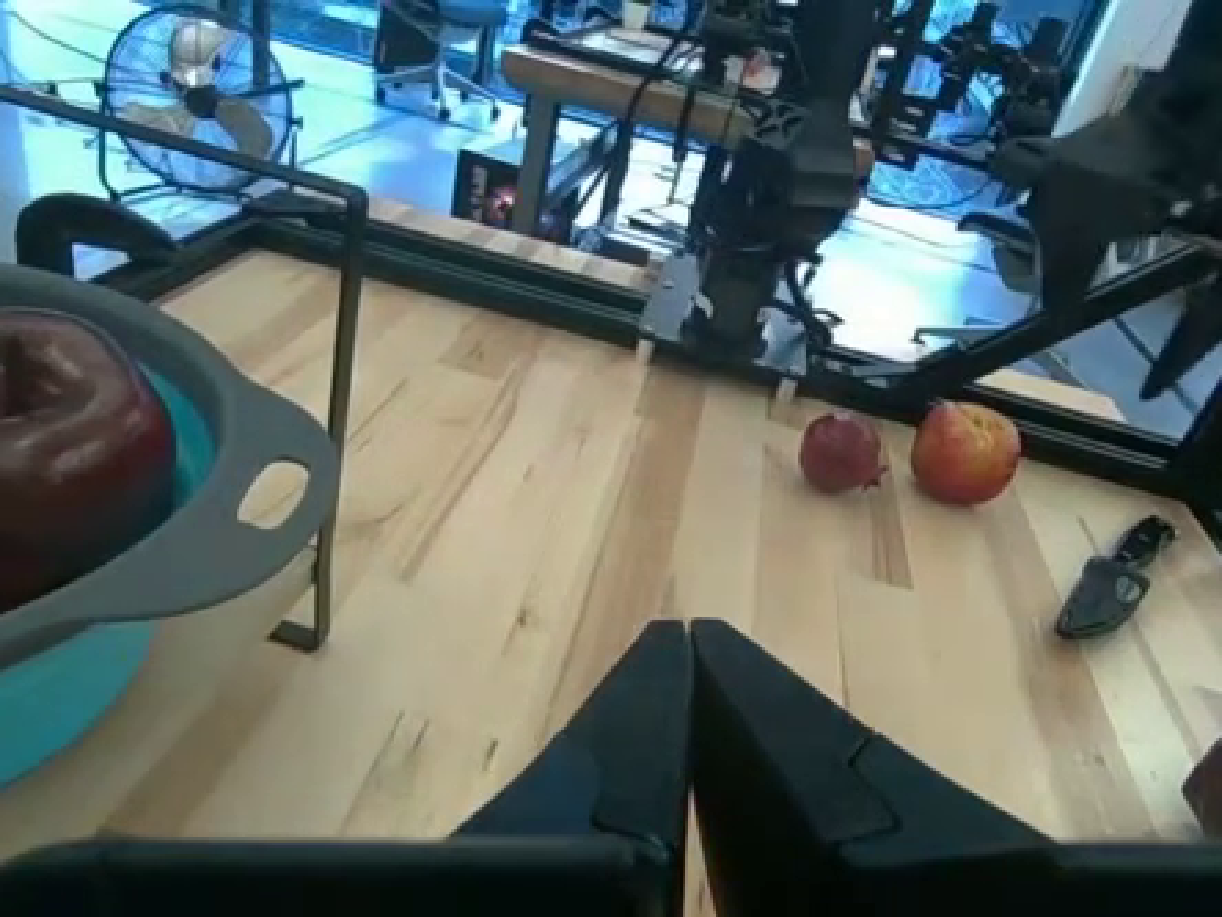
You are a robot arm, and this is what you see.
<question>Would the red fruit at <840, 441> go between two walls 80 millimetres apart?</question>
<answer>Yes</answer>
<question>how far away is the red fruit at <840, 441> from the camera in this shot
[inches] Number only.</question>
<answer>21.1</answer>
